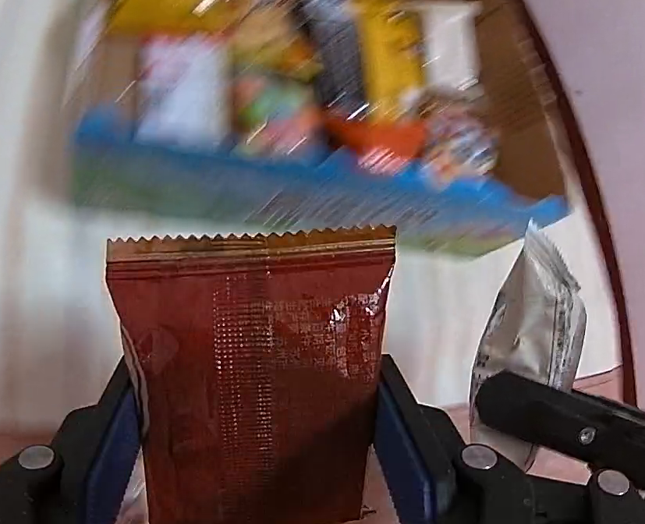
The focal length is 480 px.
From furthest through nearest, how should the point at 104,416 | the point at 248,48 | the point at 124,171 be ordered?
the point at 248,48, the point at 124,171, the point at 104,416

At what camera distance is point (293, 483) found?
0.362 ft

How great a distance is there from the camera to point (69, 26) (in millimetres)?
262

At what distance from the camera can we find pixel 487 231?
1.072ft

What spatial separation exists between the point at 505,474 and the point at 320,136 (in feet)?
0.856

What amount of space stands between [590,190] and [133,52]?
2072 millimetres

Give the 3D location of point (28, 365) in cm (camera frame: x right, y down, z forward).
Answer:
(-16.2, 6.2, 22.7)

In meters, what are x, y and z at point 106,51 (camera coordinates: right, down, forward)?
(-0.140, -0.140, 0.271)

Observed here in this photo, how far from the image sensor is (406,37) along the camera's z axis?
0.356 metres

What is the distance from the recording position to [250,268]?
3.94 inches

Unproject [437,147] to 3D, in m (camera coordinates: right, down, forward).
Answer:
(0.086, -0.081, 0.334)

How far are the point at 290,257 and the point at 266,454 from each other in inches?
1.88

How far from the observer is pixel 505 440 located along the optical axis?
157mm

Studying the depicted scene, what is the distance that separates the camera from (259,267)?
0.329ft

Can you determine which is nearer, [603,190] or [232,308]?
[232,308]

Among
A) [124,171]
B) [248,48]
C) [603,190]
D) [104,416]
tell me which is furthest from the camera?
[603,190]

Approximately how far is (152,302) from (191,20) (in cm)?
26.4

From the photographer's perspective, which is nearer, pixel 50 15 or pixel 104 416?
pixel 104 416

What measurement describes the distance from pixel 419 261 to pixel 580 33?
2144 mm

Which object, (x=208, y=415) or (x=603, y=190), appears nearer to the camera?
(x=208, y=415)

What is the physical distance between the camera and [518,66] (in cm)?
34.6

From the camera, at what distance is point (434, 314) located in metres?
0.364

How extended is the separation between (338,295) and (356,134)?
0.732 feet
